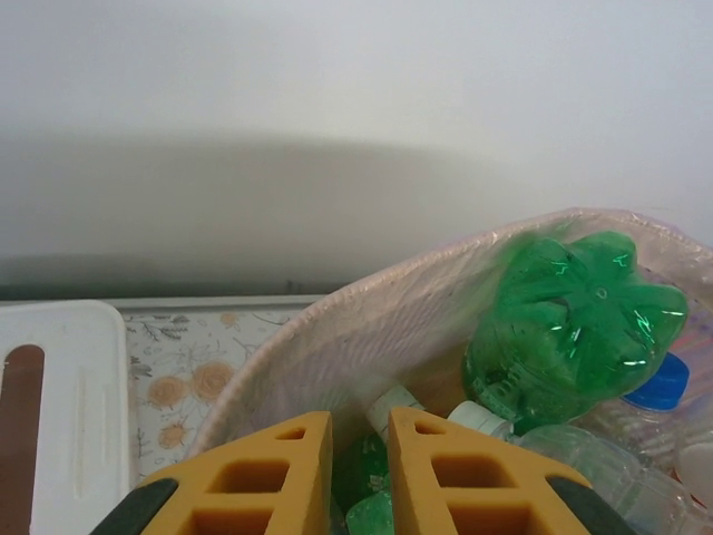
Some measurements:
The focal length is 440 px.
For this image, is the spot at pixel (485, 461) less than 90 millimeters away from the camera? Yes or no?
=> yes
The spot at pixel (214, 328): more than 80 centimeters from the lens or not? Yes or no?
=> no
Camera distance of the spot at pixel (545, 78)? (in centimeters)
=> I'd say 34.1 centimeters.
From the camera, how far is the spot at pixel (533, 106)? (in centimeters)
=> 36.2 centimeters from the camera.
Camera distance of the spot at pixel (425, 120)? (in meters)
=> 0.355 meters from the camera.
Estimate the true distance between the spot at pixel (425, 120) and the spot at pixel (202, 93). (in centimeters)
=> Straight line: 17.1 centimeters.
